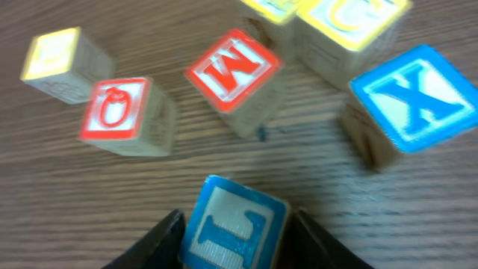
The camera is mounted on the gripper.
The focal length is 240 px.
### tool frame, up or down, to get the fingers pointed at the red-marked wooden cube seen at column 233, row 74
up

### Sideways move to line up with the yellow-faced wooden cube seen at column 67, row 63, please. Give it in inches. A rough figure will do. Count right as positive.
-4

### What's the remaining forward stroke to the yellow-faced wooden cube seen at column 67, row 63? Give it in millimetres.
58

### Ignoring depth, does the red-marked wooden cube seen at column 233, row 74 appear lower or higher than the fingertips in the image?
higher

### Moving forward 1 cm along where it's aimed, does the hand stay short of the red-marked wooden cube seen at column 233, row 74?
yes

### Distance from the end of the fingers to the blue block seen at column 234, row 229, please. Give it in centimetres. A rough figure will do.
2

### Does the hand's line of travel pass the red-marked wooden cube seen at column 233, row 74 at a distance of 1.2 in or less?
no

